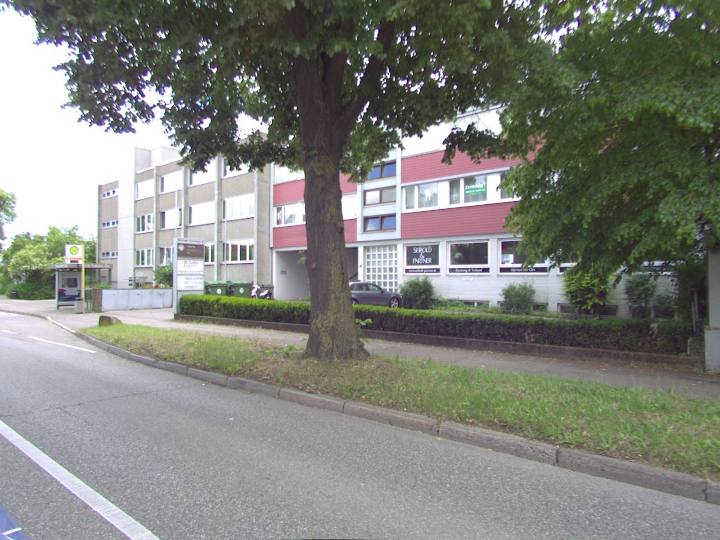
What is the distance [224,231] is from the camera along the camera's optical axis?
3404 cm

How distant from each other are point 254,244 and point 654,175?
26970 mm

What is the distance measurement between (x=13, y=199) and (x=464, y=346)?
64.9 metres

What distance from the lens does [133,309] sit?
2337 centimetres

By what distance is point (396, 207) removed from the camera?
2564 centimetres

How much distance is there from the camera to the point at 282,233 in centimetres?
3117

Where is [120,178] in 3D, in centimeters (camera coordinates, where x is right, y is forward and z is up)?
(-2489, 4520, 928)

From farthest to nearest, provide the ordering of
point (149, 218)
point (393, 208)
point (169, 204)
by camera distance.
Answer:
point (149, 218) → point (169, 204) → point (393, 208)

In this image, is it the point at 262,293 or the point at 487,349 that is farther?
the point at 262,293

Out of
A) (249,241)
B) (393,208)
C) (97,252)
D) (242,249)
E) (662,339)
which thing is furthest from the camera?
(97,252)

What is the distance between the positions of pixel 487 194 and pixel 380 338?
13613 mm

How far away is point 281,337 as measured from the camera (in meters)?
12.6

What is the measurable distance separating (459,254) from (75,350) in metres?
18.7

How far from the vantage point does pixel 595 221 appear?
833cm

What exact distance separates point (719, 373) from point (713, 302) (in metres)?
1.21

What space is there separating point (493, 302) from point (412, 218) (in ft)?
20.2

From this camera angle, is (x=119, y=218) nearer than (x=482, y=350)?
No

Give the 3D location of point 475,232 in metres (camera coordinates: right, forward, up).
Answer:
(5.66, 22.52, 1.77)

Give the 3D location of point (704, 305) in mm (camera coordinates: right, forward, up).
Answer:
(5778, 7925, -579)

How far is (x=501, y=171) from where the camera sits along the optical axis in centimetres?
2179

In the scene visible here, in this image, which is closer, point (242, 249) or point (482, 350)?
point (482, 350)

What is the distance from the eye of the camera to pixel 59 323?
19.1 metres

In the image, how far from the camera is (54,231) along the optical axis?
49386mm
